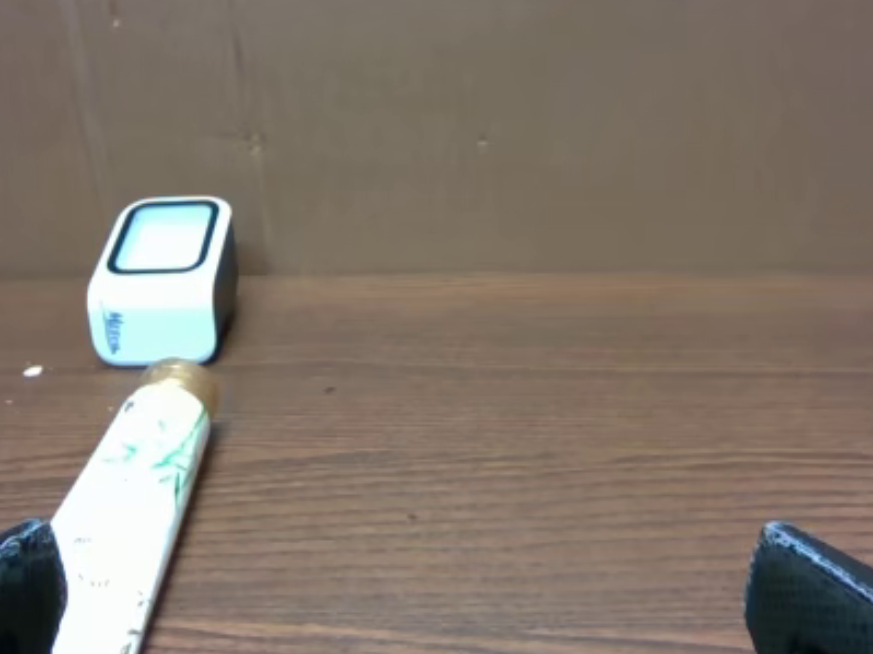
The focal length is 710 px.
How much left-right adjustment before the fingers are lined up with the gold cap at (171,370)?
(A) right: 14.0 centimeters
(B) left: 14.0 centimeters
(B) left: 14.0 centimeters

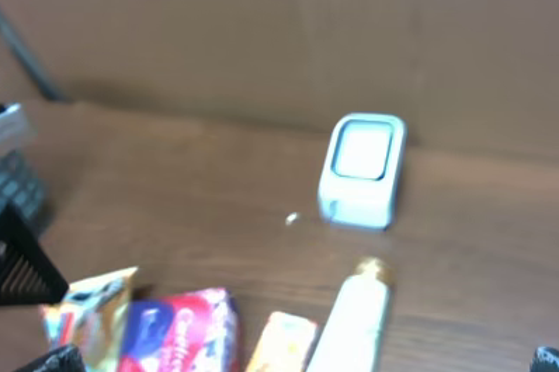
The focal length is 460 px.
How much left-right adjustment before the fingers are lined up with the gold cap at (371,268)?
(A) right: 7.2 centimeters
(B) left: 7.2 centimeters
(A) right: 7.2 centimeters

